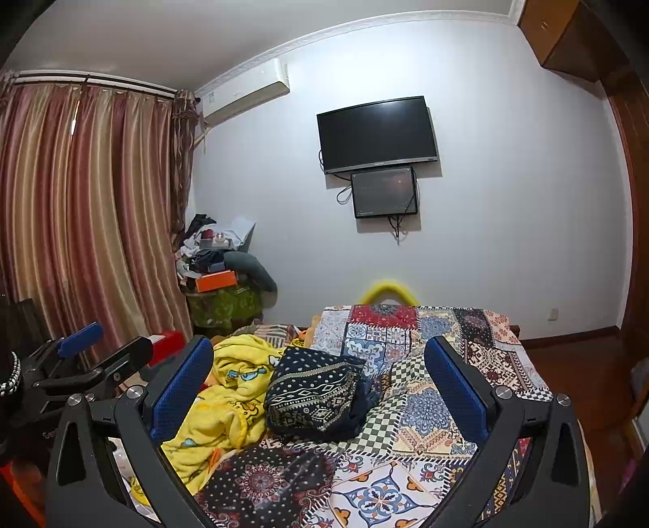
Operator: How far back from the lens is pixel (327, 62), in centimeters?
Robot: 137.7 centimeters
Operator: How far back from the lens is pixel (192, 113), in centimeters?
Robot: 179.6 centimeters
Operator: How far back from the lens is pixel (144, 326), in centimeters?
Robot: 136.6 centimeters
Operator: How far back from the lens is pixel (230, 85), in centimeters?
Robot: 156.4 centimeters
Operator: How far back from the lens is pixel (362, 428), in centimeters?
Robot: 42.5 centimeters
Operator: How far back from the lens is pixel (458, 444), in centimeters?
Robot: 31.7 centimeters
